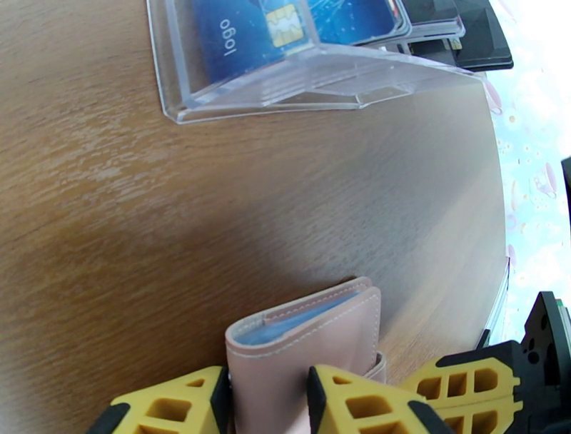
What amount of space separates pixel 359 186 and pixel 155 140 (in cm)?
8.6

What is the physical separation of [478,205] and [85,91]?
319mm

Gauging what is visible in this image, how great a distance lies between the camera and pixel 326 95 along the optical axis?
0.113 metres

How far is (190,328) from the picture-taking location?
0.083 meters

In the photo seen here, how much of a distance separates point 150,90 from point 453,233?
8.61 inches

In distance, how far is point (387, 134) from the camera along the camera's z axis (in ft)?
0.458

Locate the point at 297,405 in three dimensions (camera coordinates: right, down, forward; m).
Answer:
(0.008, 0.060, 0.086)

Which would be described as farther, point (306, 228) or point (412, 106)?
point (412, 106)

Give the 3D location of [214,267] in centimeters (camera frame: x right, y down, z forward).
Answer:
(-1.7, 1.3, 8.7)

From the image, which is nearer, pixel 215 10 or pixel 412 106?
pixel 215 10

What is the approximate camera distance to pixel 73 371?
61mm

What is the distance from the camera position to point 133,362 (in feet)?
0.236

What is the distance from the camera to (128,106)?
0.070 m

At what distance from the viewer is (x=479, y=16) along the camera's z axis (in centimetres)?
7.1

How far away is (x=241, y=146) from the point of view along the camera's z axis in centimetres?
9.2

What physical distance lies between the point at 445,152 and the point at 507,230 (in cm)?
41.4

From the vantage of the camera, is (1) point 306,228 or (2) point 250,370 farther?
(1) point 306,228
